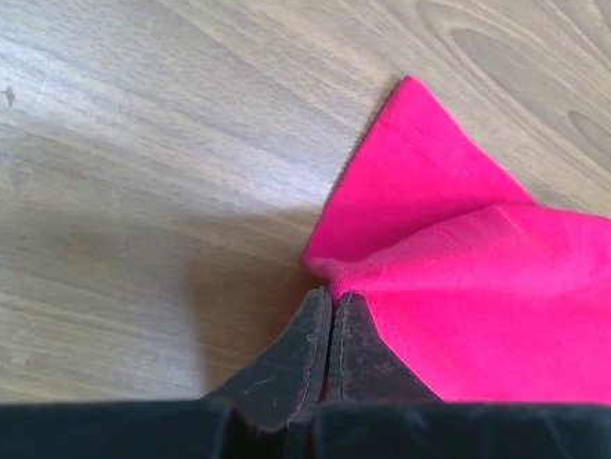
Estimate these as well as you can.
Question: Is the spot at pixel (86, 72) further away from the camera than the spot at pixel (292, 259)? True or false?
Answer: false

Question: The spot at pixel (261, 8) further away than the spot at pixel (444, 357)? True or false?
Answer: false

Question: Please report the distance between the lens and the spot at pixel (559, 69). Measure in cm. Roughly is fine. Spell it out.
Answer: twenty-nine centimetres

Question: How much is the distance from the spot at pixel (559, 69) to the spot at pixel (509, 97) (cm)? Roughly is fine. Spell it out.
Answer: four centimetres

